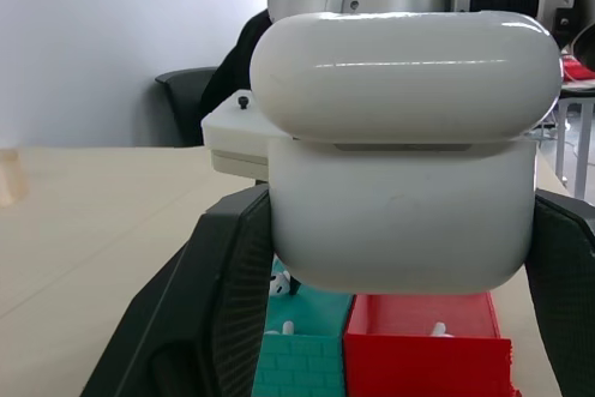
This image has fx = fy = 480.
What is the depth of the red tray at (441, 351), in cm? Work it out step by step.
Actual size ≈ 7.4 cm
Edges: (345, 353), (511, 350)
Size in pixels = √((511 − 345)² + (353 − 350)²) = 166 px
Depth = focal length × actual size ÷ size in pixels = 480 × 7.4 ÷ 166 = 21.4 cm
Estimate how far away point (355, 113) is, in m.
0.079
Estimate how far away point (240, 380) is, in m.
0.071
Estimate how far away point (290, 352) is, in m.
0.222
